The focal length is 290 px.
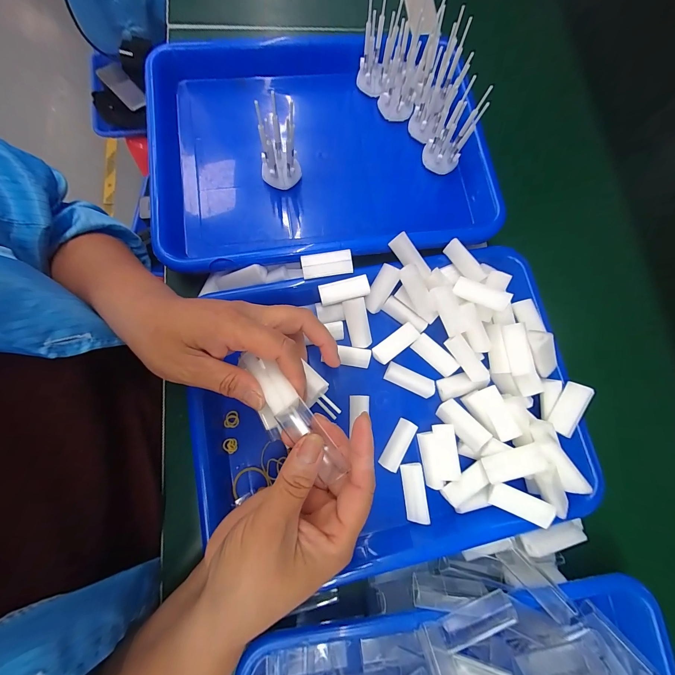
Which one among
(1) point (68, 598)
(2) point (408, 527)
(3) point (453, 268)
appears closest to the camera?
(1) point (68, 598)

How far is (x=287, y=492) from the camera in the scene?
0.16 metres

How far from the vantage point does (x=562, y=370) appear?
26.4 centimetres

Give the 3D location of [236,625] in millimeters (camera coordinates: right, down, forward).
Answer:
(-52, 148, 151)

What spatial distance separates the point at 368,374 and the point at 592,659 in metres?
0.28

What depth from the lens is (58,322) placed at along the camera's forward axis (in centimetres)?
18.8

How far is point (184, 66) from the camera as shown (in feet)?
1.01

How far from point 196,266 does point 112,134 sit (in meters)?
0.68

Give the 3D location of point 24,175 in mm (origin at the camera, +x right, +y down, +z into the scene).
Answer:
(-230, -119, 215)

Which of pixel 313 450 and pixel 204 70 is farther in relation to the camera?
pixel 204 70

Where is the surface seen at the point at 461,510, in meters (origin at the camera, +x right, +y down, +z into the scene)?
(0.104, 0.145, 0.247)

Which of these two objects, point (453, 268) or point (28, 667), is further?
point (453, 268)

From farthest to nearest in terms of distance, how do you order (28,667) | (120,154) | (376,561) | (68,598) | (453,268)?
(120,154) → (453,268) → (376,561) → (68,598) → (28,667)

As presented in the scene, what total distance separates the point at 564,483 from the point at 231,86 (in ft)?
1.64

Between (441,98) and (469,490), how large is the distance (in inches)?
15.82

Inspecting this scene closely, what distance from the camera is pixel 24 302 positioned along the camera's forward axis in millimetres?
176

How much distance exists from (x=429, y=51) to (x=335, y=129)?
0.368 ft

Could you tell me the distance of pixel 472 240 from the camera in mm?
285

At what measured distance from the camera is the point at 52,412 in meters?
0.20

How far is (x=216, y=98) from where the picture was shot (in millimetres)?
317

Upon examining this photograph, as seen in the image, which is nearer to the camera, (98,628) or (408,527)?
(98,628)

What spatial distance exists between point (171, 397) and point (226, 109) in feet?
1.01

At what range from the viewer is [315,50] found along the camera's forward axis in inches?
12.68
